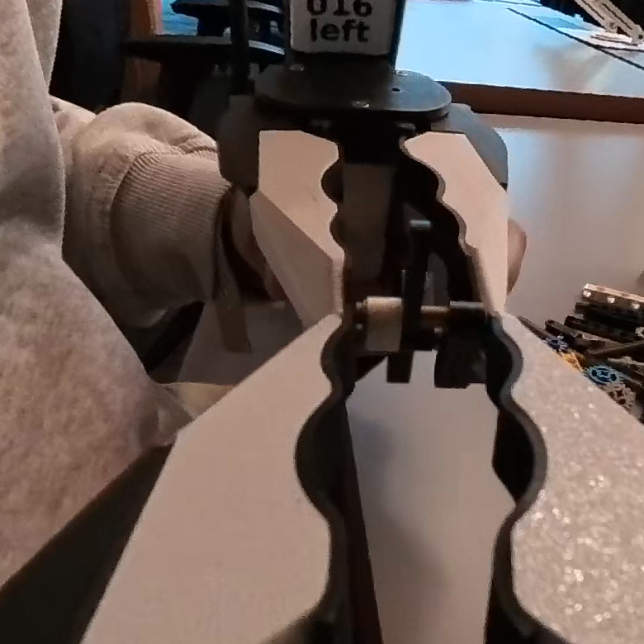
Which one is more distant from the lens: the spot at pixel (455, 641) or the white bush located at (376, 321)?
Answer:
The spot at pixel (455, 641).
Check: the short axle located at (438, 317) nearer than 7 centimeters to camera? (yes/no)
Answer:
No.
What is the depth value of the black beam located at (410, 267) (cm)?
Answer:
14.3 centimeters.
Is the spot at pixel (514, 375) out past 20 centimeters from the camera? (yes/no)
Answer:
No.
The spot at pixel (429, 488) nearer to the lens than the spot at pixel (423, 247)? (yes/no)
Answer:
No.
Which one is closer to the lens, the spot at pixel (486, 172) or the spot at pixel (322, 338), in this image?
Answer:
The spot at pixel (322, 338).
What's the 3D distance the short axle located at (438, 317) to the white bush located at (376, 321) (cm)?
Answer:
1.4 centimeters.
What distance separates the spot at pixel (322, 338) from the black beam located at (410, 267) (cm)?
Answer:
3.3 centimeters.
